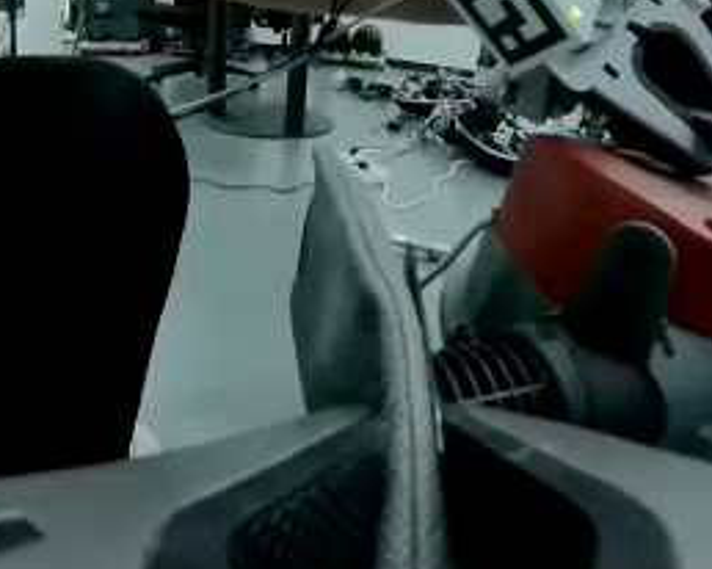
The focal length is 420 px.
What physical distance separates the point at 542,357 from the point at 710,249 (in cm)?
8.5

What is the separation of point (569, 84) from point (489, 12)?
0.061 m

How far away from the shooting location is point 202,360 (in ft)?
2.126

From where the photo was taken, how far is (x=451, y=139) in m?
1.680

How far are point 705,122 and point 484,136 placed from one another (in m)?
1.415

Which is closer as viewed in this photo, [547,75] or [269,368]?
[547,75]

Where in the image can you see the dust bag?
[379,462]

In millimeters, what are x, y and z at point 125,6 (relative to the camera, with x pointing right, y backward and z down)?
(-2019, -2807, -2189)

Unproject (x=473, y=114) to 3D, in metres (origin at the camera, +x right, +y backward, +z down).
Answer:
(0.473, -1.544, -0.687)

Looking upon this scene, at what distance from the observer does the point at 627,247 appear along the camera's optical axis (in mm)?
125

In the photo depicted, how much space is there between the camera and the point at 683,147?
0.193 m

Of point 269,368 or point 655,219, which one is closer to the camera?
point 655,219

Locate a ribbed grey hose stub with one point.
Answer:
(509, 377)

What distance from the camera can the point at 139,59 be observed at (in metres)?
3.003

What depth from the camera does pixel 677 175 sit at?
0.662 feet

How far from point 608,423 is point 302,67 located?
1.602 meters

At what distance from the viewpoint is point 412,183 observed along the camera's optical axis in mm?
1279

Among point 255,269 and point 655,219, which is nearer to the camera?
point 655,219

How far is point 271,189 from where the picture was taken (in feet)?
3.785
